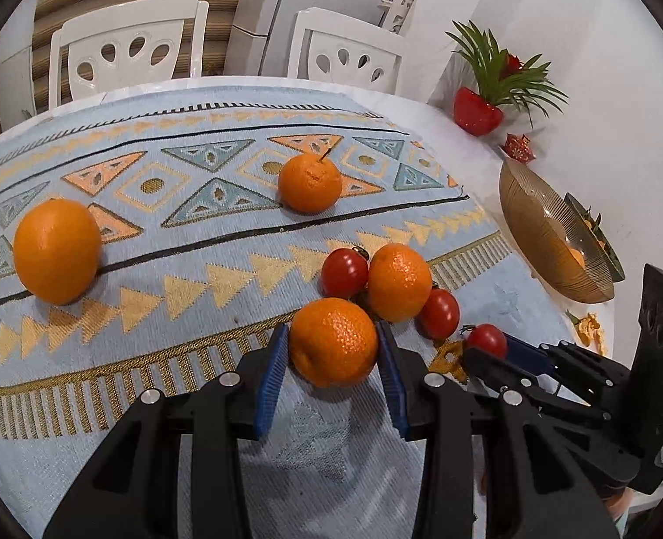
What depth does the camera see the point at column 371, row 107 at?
44 centimeters
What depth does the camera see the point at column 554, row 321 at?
22 centimeters
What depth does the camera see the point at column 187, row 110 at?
23 centimeters
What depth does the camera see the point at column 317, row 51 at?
49 centimeters
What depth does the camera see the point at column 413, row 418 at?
7 centimeters
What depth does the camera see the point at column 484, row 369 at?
14 centimeters
